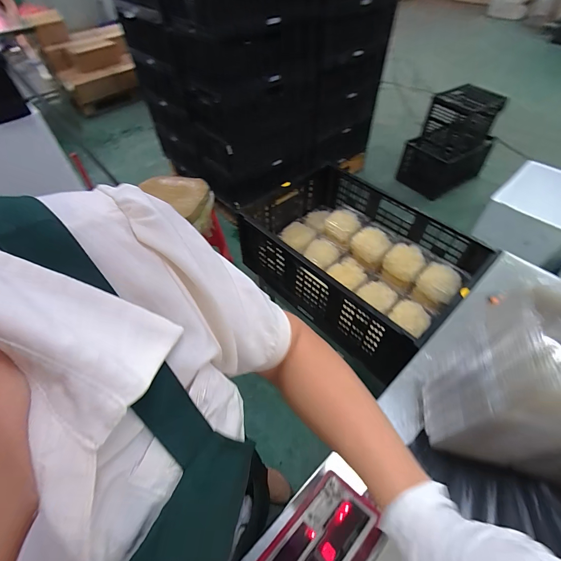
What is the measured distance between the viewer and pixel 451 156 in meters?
2.05

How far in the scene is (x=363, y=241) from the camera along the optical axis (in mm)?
934

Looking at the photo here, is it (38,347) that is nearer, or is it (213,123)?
(38,347)

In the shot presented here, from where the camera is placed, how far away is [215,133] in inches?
61.31

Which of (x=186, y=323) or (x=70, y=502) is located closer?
(x=70, y=502)

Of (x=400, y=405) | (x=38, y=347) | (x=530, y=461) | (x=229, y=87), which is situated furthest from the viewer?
(x=229, y=87)

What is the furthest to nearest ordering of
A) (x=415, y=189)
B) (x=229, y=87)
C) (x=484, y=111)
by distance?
(x=415, y=189) → (x=484, y=111) → (x=229, y=87)

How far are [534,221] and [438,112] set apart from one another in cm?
89.4

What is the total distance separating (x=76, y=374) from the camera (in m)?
0.15

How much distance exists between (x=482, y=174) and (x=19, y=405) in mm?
2784

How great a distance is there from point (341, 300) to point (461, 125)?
2024 mm

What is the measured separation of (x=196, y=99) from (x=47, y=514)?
1.68 meters

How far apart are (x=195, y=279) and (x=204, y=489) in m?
0.16

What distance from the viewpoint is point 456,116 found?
6.478ft

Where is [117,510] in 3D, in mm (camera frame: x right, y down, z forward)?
(-102, 144, 194)

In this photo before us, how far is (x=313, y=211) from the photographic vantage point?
1101 mm

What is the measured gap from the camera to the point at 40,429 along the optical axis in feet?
0.49

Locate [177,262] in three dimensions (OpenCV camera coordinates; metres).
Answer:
(-0.071, -0.012, 0.212)

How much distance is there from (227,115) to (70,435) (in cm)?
155.8

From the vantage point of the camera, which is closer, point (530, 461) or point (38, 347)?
point (38, 347)

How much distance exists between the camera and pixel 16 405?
6.05 inches

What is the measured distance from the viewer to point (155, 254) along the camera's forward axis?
0.20 m

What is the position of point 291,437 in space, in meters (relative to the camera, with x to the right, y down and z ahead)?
(0.042, 0.611, 1.203)
